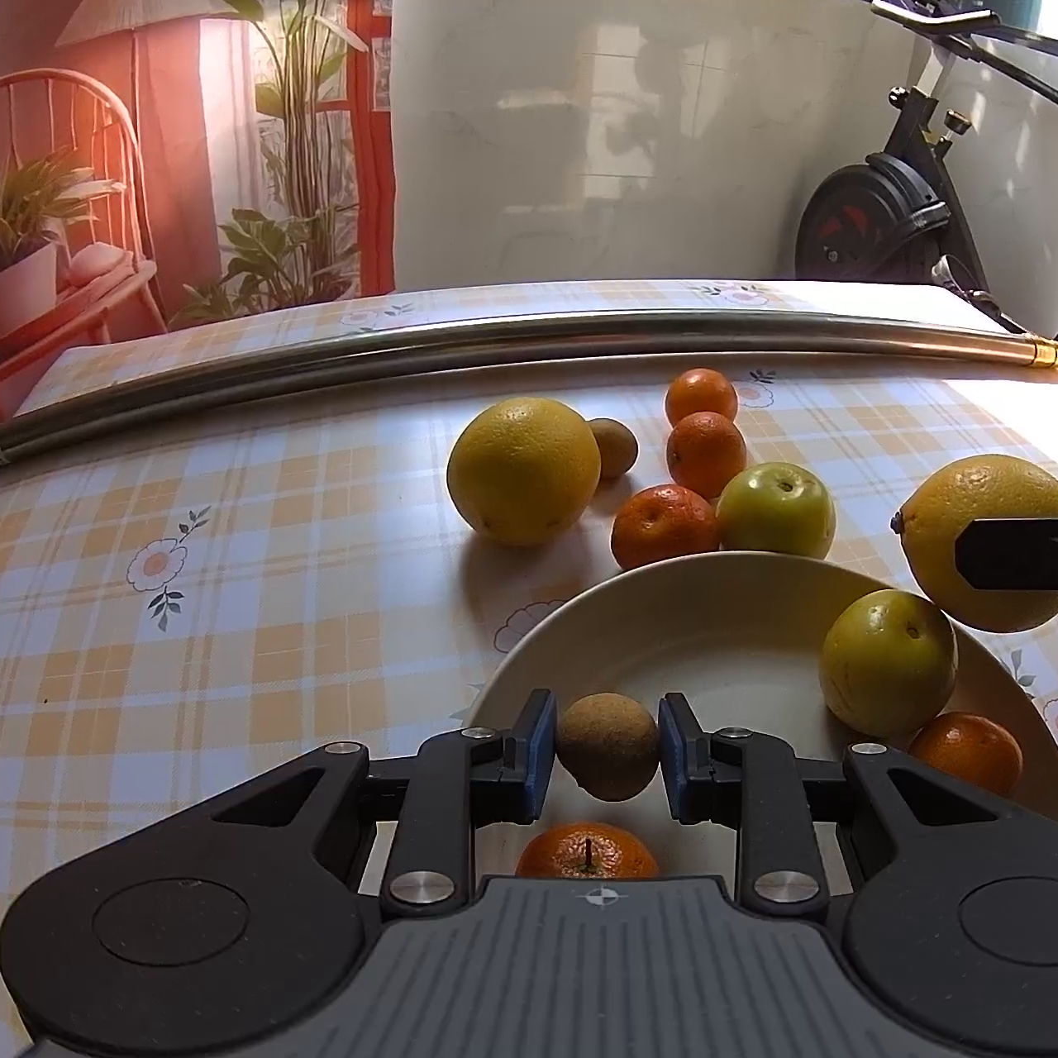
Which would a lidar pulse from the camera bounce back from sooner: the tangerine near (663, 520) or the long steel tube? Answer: The tangerine.
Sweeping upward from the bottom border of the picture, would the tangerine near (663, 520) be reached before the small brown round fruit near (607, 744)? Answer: No.
